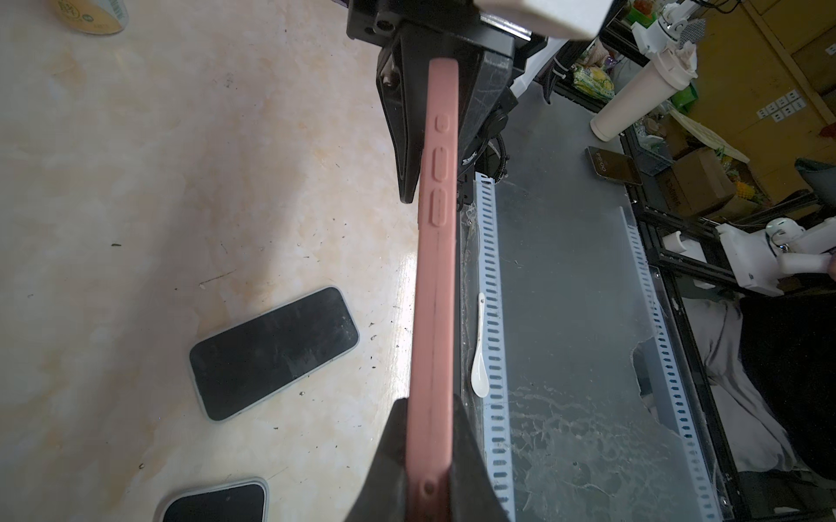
depth at the pink phone case = 7.1 centimetres
estimated width of the bare black phone at pixel 248,361 = 7.1 centimetres
